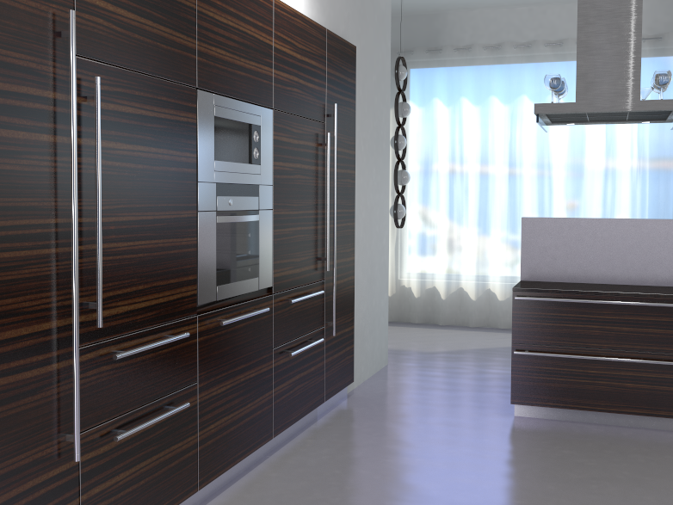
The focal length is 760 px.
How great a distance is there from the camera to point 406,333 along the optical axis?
8.10 meters

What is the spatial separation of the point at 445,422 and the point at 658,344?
4.60 feet

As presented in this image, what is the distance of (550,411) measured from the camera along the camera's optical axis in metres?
4.94

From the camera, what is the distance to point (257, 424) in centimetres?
404

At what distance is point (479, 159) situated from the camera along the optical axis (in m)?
8.28

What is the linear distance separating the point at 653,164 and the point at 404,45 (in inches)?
118

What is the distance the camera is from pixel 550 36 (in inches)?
317

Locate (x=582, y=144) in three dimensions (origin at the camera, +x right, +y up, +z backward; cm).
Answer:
(259, 114, -796)

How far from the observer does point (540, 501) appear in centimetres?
359

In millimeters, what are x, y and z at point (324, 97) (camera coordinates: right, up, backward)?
(-73, 981, -4815)

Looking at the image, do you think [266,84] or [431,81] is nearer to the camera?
[266,84]

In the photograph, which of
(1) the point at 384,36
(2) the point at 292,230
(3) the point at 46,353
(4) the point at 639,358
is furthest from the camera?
(1) the point at 384,36

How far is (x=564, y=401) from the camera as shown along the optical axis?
4846 mm

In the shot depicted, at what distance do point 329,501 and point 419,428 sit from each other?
4.20 feet

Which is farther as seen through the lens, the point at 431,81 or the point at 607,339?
the point at 431,81

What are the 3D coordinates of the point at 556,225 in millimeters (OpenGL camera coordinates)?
(1525, 185, -5249)

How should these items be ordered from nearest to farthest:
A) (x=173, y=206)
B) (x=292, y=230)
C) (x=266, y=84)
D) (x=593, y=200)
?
(x=173, y=206), (x=266, y=84), (x=292, y=230), (x=593, y=200)

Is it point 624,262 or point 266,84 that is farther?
point 624,262

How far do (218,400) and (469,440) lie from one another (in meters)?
1.66

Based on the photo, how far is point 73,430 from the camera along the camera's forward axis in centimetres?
260

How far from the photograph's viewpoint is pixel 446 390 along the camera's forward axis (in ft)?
18.7

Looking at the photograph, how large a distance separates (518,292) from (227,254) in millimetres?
2114

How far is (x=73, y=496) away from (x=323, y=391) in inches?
95.1
